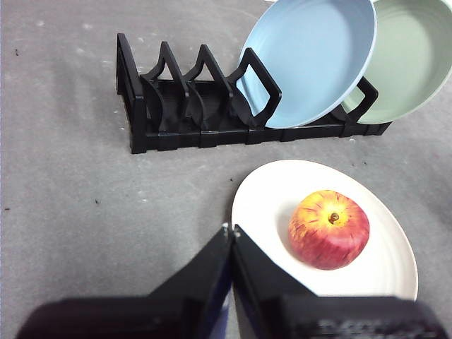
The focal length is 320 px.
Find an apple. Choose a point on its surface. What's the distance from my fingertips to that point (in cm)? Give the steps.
Where the fingertips would meet: at (234, 247), depth ≈ 12.3 cm
Apple: at (328, 225), depth ≈ 28.9 cm
Forward = object depth - fingertip depth = 28.9 - 12.3 = 16.6 cm
Right of the fingertips ≈ 8.6 cm
Down from the fingertips ≈ 2.0 cm
Total distance = √(forward² + right² + down²) = √(16.6² + 8.6² + 2.0²) = 18.8 cm
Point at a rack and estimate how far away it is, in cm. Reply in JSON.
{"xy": [182, 111], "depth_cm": 35.6}
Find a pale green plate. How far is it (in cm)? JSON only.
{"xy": [410, 66], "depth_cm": 47.0}
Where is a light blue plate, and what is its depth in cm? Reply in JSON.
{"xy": [314, 44], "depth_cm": 42.5}
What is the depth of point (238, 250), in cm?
10.5
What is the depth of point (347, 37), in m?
0.399
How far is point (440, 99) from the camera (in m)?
0.693
